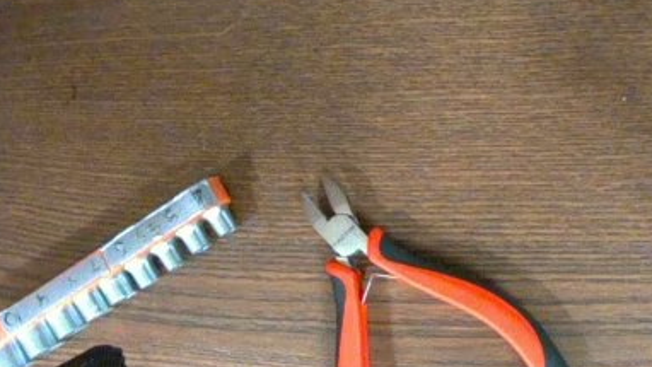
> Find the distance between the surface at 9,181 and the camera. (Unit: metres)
Roughly 0.265 m from the viewpoint.
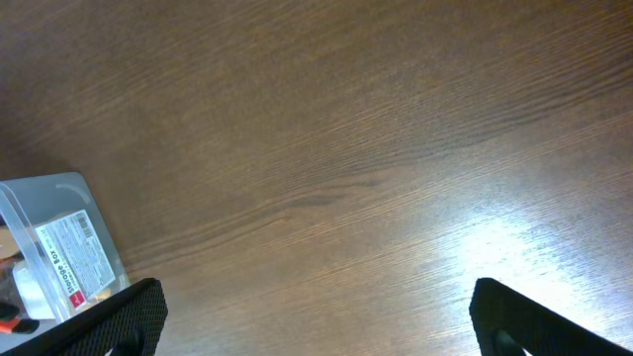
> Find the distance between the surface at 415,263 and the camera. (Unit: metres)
Roughly 0.335 m from the viewpoint.
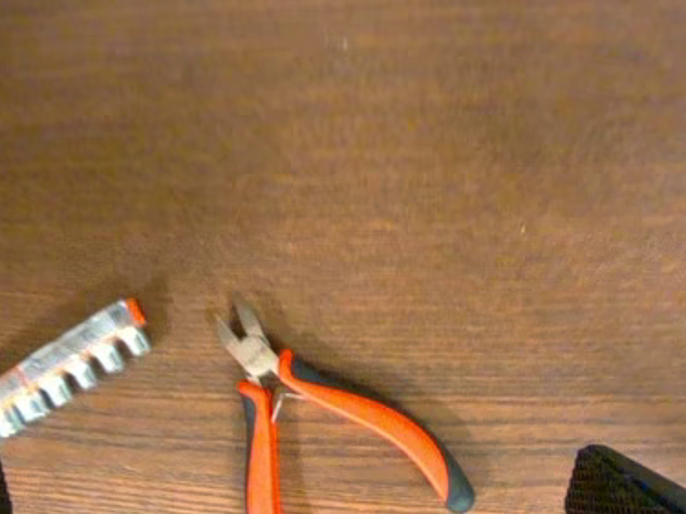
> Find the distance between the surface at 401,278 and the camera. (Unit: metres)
Roughly 0.229 m from the viewpoint.
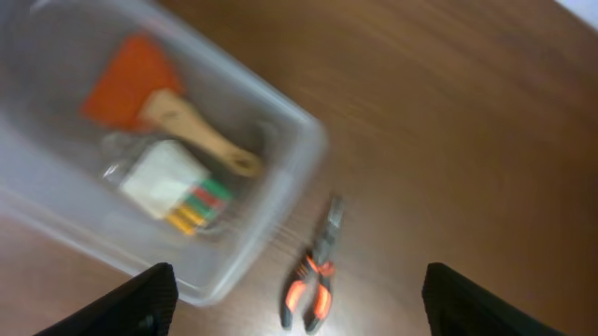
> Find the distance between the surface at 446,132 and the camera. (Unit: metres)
Roughly 0.366 m from the viewpoint.
